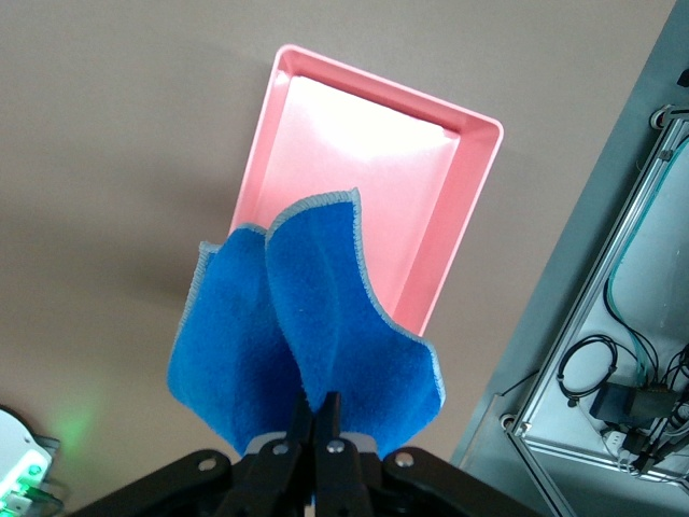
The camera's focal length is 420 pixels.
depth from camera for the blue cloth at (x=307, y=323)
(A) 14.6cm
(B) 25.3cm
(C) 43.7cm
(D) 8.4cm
(A)

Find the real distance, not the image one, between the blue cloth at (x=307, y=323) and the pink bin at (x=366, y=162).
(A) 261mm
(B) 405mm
(B)

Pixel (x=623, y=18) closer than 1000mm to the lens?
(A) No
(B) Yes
(B)

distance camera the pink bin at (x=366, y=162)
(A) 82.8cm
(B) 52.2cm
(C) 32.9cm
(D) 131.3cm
(B)

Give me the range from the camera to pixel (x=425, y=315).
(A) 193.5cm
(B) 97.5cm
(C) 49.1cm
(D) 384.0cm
(C)

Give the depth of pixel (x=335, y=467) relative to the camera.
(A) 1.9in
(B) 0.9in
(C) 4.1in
(C)

